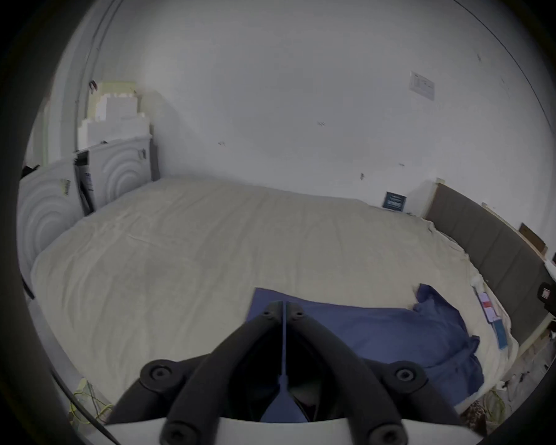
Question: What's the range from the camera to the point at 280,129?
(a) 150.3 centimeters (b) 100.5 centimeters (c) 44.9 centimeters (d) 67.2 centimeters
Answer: b

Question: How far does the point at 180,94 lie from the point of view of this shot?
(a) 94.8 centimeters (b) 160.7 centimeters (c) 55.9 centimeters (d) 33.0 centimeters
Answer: a

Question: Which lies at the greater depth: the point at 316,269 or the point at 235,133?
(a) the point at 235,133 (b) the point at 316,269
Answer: a

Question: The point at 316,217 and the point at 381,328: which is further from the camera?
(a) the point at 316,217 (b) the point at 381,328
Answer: a

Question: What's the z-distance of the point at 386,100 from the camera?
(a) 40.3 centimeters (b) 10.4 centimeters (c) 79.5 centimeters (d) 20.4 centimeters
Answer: c

